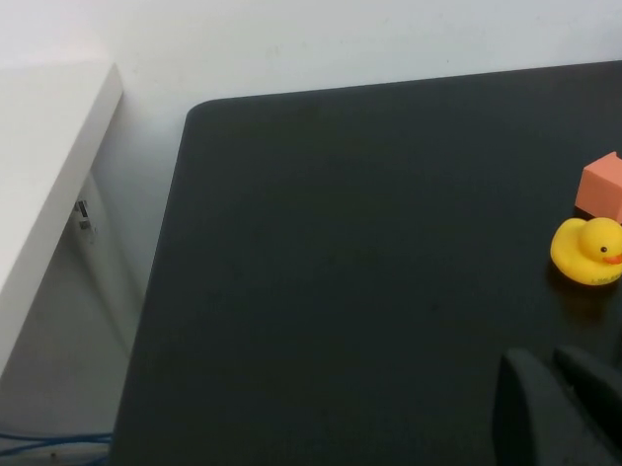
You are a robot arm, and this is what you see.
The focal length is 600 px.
(1) distance from camera to the spot at pixel 246,314?
[A] 10.3 centimeters
[B] 43.8 centimeters
[C] 21.3 centimeters
Solution: [B]
(2) distance from camera to the spot at pixel 288,241?
[A] 29.3 centimeters
[B] 50.1 centimeters
Solution: [B]
(3) distance from camera to the spot at pixel 72,413?
[A] 331.4 centimeters
[B] 186.0 centimeters
[C] 104.4 centimeters
Solution: [C]
(4) distance from camera to the spot at pixel 293,116?
[A] 67.6 centimeters
[B] 34.3 centimeters
Solution: [A]
(5) distance from camera to the spot at pixel 553,238?
[A] 45.6 centimeters
[B] 72.9 centimeters
Solution: [A]
(6) distance from camera to the spot at pixel 478,62?
[A] 39.4 centimeters
[B] 131.8 centimeters
[C] 72.1 centimeters
[D] 241.2 centimeters
Solution: [C]
(7) Check whether the distance from the camera to the spot at pixel 81,456 is below 200 centimeters.
[A] Yes
[B] No
Solution: [A]
(8) Measure the spot at pixel 478,62 to the spot at pixel 246,314, straight line.
[A] 45.8 centimeters
[B] 94.3 centimeters
[C] 31.9 centimeters
[D] 65.7 centimeters
Solution: [A]
